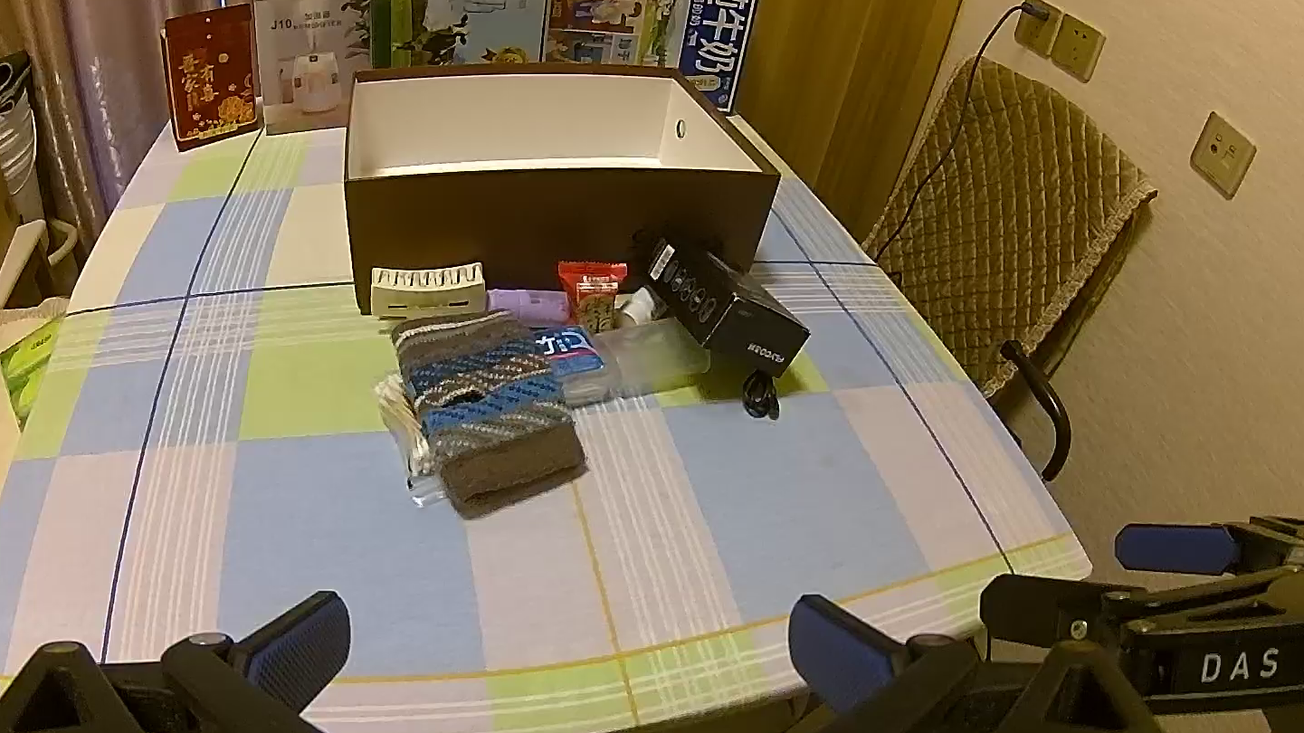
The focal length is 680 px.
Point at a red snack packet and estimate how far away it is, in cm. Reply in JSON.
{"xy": [590, 290], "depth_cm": 47.8}
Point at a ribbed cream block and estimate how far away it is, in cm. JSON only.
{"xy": [430, 292], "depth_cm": 47.5}
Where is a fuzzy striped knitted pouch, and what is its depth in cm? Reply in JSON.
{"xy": [489, 405], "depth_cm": 40.1}
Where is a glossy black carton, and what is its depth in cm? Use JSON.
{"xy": [728, 301], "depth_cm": 42.4}
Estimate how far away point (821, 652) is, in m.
0.118
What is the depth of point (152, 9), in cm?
116.6
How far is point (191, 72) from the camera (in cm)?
60.1
